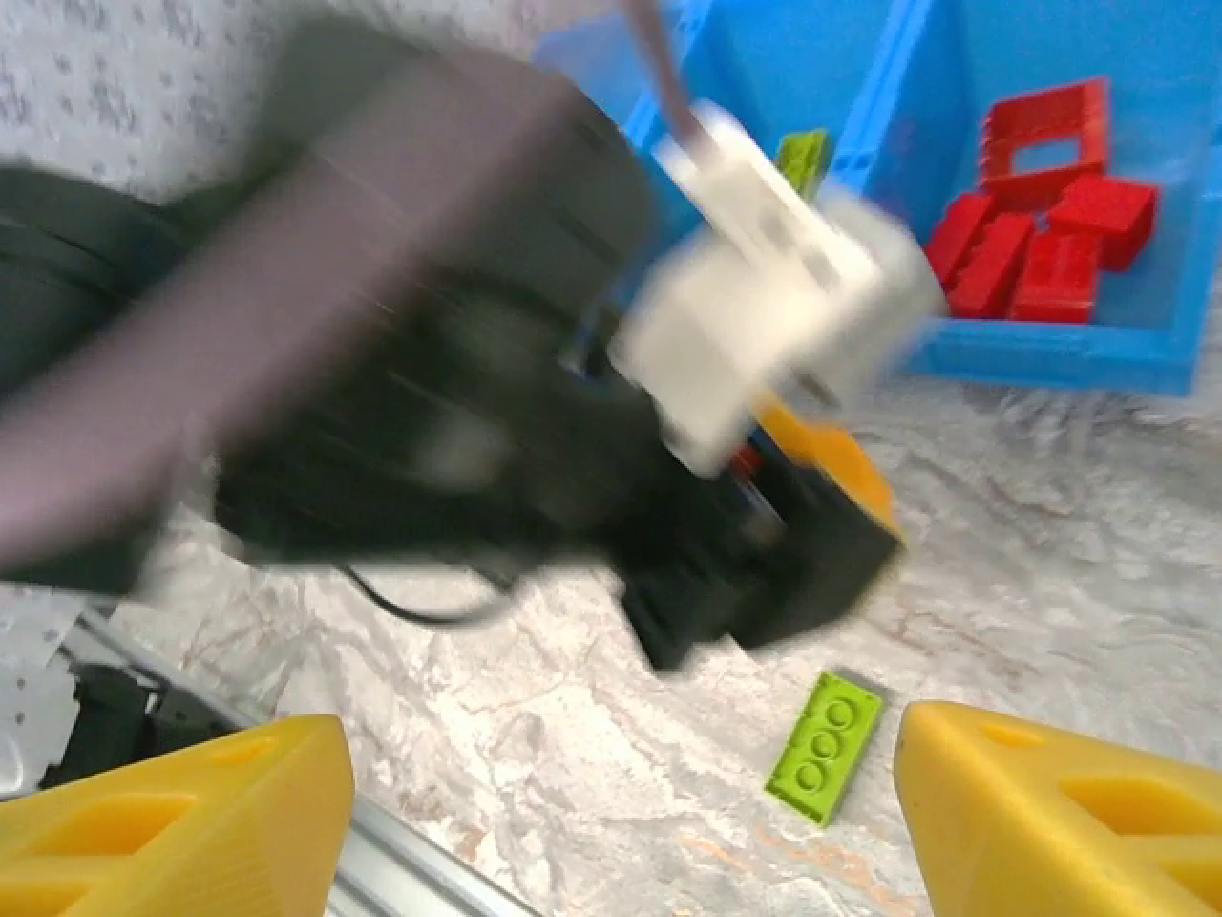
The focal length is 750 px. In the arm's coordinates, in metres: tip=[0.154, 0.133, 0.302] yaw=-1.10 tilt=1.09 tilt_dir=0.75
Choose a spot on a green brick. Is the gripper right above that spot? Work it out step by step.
Green brick: at (821, 759)
Going straight down, the gripper lands at: (951, 877)
Gap right in the picture ≈ -0.043 m
Gap up in the picture ≈ 0.049 m
Picture right, in the arm's axes = (cos(yaw), sin(yaw)) = (cos(-1.10), sin(-1.10)) = (0.454, -0.891)
Picture up, in the arm's axes = (-sin(yaw), cos(yaw)) = (0.891, 0.454)
Move = gap right × picture right + gap up × picture up = -0.043 × (0.454, -0.891) + 0.049 × (0.891, 0.454) = (0.024, 0.061) m
Target = tip + move = (0.154, 0.133) + (0.024, 0.061) = (0.178, 0.194) m
Length of the move = √(0.024² + 0.061²) = 0.066 m
Lined up (within 0.02 m)? 0.066 ≥ 0.02, so no
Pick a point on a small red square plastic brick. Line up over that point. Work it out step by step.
Small red square plastic brick: at (1110, 209)
Going straight down, the gripper lands at: (951, 877)
Gap right in the picture ≈ 0.152 m
Gap up in the picture ≈ 0.285 m
Picture right, in the arm's axes = (cos(yaw), sin(yaw)) = (cos(-1.10), sin(-1.10)) = (0.454, -0.891)
Picture up, in the arm's axes = (-sin(yaw), cos(yaw)) = (0.891, 0.454)
Move = gap right × picture right + gap up × picture up = 0.152 × (0.454, -0.891) + 0.285 × (0.891, 0.454) = (0.323, -0.006) m
Target = tip + move = (0.154, 0.133) + (0.323, -0.006) = (0.477, 0.127) m
Length of the move = √(0.323² + (-0.006)²) = 0.323 m
Lined up before moving (within 0.02 m)? 0.323 ≥ 0.02, so no
